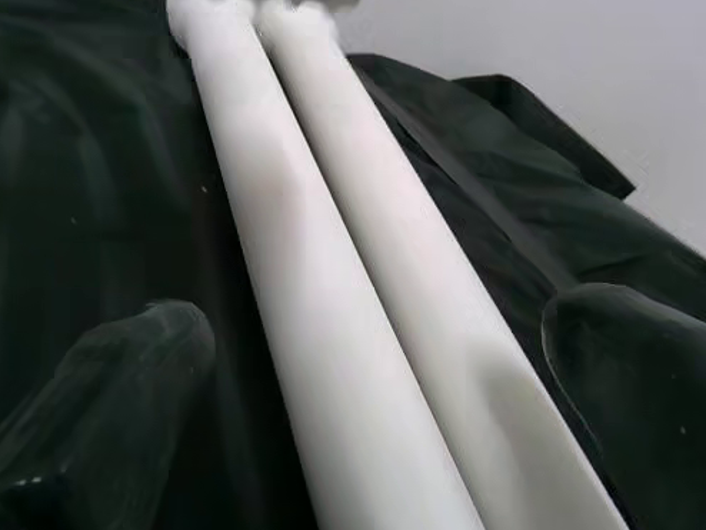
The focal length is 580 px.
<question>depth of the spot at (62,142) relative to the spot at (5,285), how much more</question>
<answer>Looks like 6.2 cm.</answer>
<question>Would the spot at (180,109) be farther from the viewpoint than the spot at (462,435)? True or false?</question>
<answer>True</answer>
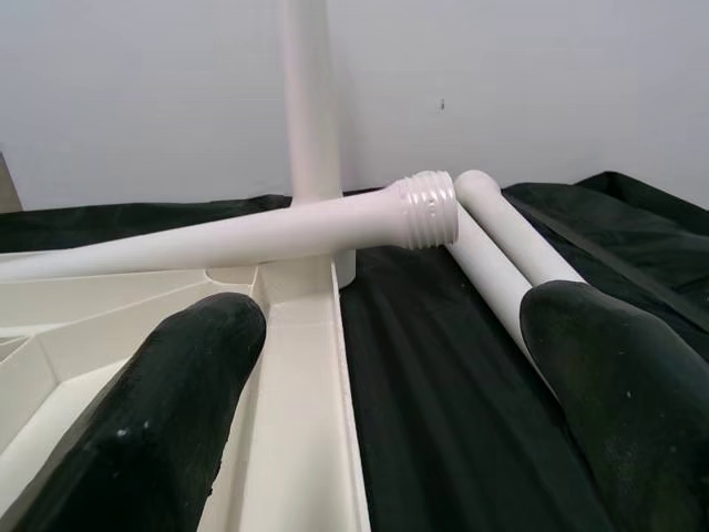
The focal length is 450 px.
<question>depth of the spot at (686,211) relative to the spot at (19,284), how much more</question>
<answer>Looks like 16.2 cm.</answer>
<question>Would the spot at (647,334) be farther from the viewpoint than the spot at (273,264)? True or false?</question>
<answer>False</answer>
